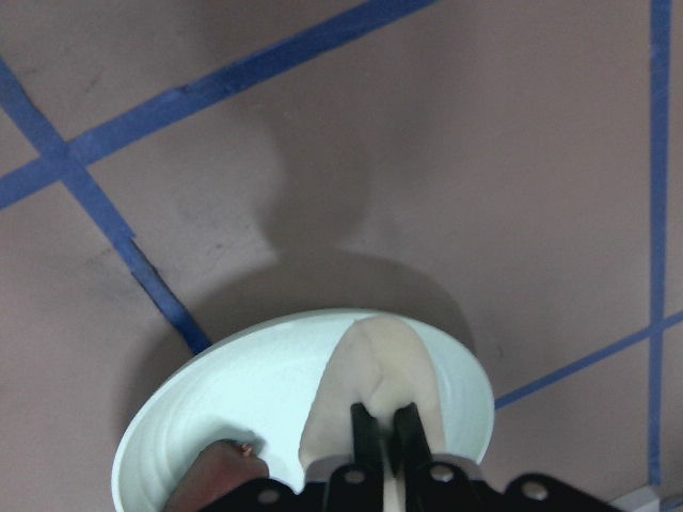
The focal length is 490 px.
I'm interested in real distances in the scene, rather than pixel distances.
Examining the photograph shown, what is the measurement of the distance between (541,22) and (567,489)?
0.170 metres

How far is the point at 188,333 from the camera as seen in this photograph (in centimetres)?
22.8

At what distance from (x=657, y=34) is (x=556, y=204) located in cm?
8.2

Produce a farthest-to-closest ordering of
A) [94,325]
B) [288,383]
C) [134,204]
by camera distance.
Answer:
[288,383] → [94,325] → [134,204]

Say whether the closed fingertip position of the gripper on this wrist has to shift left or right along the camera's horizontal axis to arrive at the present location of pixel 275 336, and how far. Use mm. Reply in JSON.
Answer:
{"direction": "left", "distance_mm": 45}

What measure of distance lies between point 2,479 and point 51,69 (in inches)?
8.08

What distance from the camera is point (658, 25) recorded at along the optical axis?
20.7 centimetres

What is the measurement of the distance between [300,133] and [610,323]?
0.735 ft

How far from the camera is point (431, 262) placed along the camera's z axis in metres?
0.242

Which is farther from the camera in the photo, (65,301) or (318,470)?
(65,301)

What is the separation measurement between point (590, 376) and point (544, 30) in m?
0.222

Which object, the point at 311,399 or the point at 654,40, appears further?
the point at 311,399

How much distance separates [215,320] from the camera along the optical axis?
228 mm

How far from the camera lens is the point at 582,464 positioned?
1.214 feet

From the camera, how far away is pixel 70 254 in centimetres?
19.5

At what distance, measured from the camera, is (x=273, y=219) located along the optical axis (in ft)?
0.686

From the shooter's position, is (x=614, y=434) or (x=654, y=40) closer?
(x=654, y=40)

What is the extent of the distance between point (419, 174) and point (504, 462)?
23.4 centimetres

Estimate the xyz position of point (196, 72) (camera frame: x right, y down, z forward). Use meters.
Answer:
(-0.053, -0.064, 0.173)

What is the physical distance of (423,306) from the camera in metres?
0.255

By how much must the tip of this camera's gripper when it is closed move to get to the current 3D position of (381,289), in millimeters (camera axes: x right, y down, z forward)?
(5, -42, 82)

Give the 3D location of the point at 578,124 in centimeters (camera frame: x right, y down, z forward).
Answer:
(10.5, -5.9, 22.2)

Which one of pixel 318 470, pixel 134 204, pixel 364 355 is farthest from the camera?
pixel 134 204

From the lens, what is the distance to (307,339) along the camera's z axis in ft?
0.792

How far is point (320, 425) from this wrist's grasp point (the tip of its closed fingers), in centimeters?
2.3

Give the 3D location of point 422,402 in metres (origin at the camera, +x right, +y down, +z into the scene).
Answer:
(0.024, 0.046, 0.154)

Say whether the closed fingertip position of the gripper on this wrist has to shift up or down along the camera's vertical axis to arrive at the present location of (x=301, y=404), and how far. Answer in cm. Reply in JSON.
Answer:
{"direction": "down", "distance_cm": 2.1}
